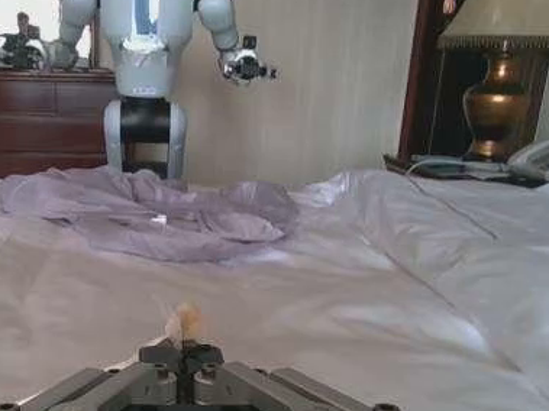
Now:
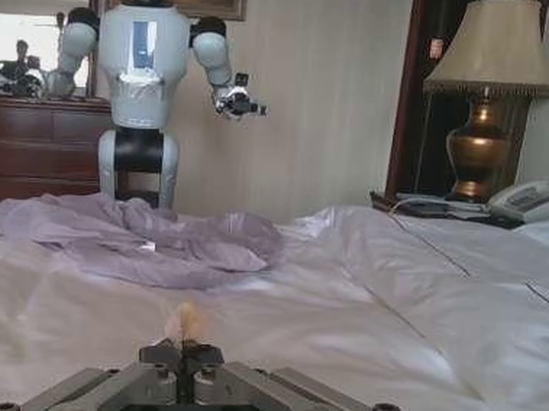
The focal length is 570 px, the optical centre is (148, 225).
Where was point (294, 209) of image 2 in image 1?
[306, 173]
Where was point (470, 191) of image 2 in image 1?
[487, 151]
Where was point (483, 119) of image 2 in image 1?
[501, 75]
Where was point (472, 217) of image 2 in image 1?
[492, 178]
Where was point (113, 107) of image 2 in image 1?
[117, 77]
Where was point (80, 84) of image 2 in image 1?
[83, 54]
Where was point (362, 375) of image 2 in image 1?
[391, 349]
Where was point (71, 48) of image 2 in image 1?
[72, 16]
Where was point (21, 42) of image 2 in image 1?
[21, 15]
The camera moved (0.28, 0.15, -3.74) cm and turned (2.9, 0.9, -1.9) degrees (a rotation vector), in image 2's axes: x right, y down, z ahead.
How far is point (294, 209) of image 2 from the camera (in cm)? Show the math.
Same point in image 1: (306, 173)
Lens distortion: small
Without the rotation = (306, 173) rotated by (-2.9, -0.9, 1.9) degrees = (297, 207)
Disparity in x = 297 − 294 = 3 px, too small to triangulate
Estimated depth ≈ 351.0 cm
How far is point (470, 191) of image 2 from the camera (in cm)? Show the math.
Same point in image 1: (487, 151)
Lens distortion: small
Without the rotation = (487, 151) rotated by (-2.9, -0.9, 1.9) degrees = (475, 192)
Disparity in x = 475 − 470 = 5 px, too small to triangulate
Estimated depth ≈ 213.6 cm
